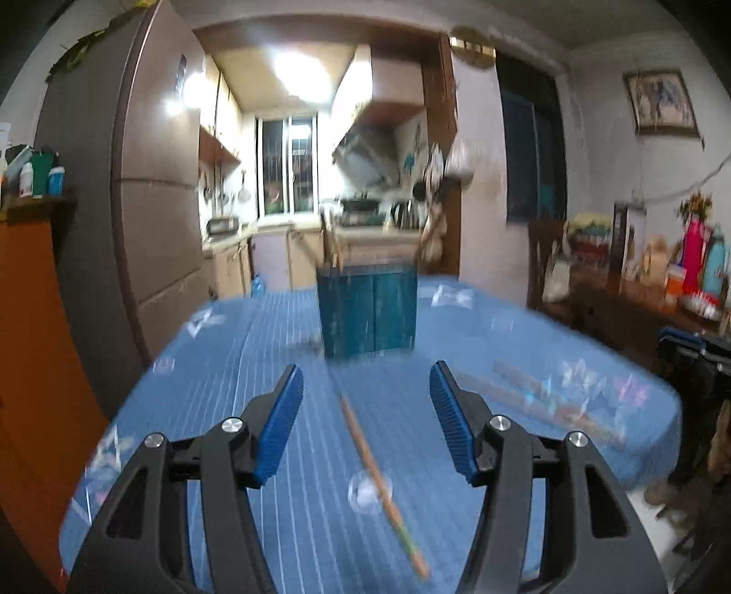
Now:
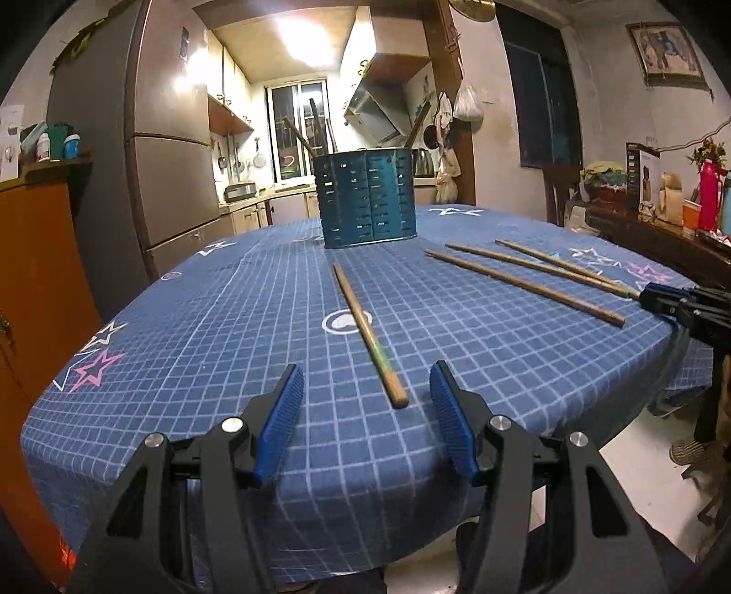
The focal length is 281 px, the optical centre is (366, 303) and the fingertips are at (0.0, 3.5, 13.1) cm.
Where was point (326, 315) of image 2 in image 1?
[349, 484]
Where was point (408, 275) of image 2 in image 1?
[415, 425]
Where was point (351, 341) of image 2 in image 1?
[379, 523]
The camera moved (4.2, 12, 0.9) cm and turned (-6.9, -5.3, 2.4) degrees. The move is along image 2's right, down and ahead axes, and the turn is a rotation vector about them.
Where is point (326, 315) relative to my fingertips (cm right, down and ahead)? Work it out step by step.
In image 1: (349, 484)
Lens distortion: too large to triangulate
Depth by eye ≈ 21.3 cm
Right of the camera = (x − centre x) × depth ÷ focal length = (326 − 366) × 21.3 ÷ 281 = -3.0 cm
Down from the camera = (y − centre y) × depth ÷ focal length = (315 − 303) × 21.3 ÷ 281 = 0.9 cm
Offset = (right, down, depth) − fingertips = (-3.0, 0.9, 21.3) − (0.0, 3.5, 13.1) = (-3.0, -2.6, 8.2) cm
Between the fingers? no
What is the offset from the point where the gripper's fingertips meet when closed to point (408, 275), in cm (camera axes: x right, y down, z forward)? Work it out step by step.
In image 1: (415, 425)
Lens distortion: too large to triangulate
Depth by eye ≈ 27.2 cm
Right of the camera = (x − centre x) × depth ÷ focal length = (408 − 366) × 27.2 ÷ 281 = 4.1 cm
Down from the camera = (y − centre y) × depth ÷ focal length = (275 − 303) × 27.2 ÷ 281 = -2.7 cm
Offset = (right, down, depth) − fingertips = (4.1, -2.7, 27.2) − (0.0, 3.5, 13.1) = (4.1, -6.2, 14.1) cm
Between the fingers? no
